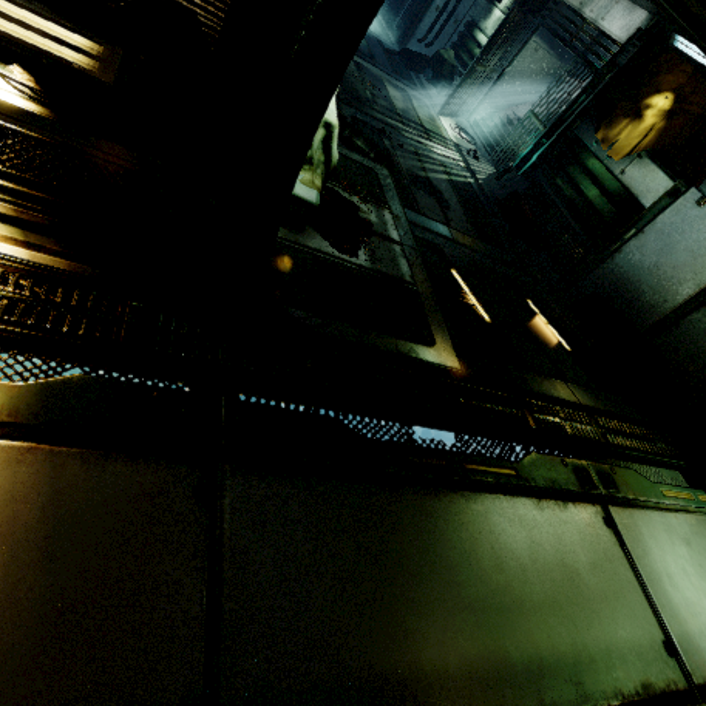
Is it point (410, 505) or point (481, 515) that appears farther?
point (481, 515)

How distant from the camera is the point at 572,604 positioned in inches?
144

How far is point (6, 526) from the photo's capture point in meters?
2.17

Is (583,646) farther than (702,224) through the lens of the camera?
No

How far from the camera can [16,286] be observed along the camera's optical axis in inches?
109

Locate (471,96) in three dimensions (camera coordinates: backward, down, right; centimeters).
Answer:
(-1297, -710, 330)

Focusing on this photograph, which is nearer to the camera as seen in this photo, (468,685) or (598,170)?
(468,685)

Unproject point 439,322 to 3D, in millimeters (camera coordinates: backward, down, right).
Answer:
(-5018, -339, 894)

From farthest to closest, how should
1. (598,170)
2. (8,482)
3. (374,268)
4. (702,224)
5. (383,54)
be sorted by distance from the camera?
1. (383,54)
2. (598,170)
3. (702,224)
4. (374,268)
5. (8,482)

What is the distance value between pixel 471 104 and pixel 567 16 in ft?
10.0

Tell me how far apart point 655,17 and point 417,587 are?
37.3 ft

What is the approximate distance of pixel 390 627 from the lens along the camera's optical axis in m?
2.83

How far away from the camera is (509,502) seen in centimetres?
395

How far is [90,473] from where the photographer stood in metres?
2.46

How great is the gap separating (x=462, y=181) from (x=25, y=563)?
1009 cm

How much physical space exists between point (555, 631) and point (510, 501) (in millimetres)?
870

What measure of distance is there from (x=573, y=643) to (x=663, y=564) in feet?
5.59

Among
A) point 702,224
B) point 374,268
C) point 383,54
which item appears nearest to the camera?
point 374,268

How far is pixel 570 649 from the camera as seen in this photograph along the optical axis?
3415mm

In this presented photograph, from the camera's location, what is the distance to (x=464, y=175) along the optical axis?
419 inches

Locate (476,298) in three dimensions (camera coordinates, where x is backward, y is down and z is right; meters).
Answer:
(-6.46, -0.74, 1.65)

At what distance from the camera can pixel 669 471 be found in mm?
5874

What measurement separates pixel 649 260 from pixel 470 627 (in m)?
7.57
